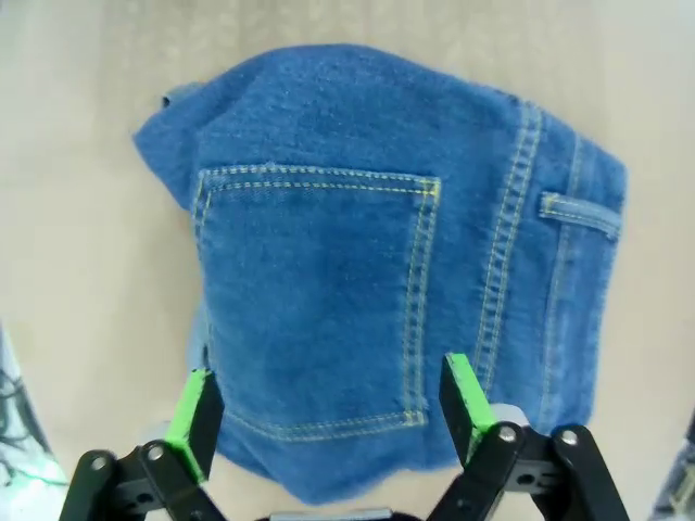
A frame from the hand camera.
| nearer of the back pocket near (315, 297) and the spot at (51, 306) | The back pocket near (315, 297) |
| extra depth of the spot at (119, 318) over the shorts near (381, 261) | 4.8 cm |
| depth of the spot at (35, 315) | 23.6 cm |
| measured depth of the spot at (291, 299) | 16.7 cm |
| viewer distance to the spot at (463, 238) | 18.8 cm |
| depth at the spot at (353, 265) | 17.8 cm |
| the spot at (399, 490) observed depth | 25.5 cm |
